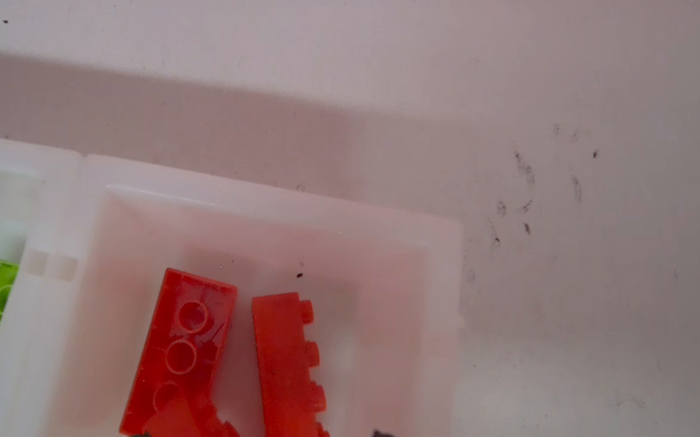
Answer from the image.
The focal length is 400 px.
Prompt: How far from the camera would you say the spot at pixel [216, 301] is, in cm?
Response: 16.1 cm.

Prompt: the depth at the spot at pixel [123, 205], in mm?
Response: 118 mm.

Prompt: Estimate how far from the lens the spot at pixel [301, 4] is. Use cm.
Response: 24.0 cm.

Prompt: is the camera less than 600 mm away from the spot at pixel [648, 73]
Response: Yes.

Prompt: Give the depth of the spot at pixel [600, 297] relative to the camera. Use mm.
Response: 227 mm.

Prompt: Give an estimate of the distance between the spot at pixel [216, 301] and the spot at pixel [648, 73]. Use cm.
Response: 26.3 cm.

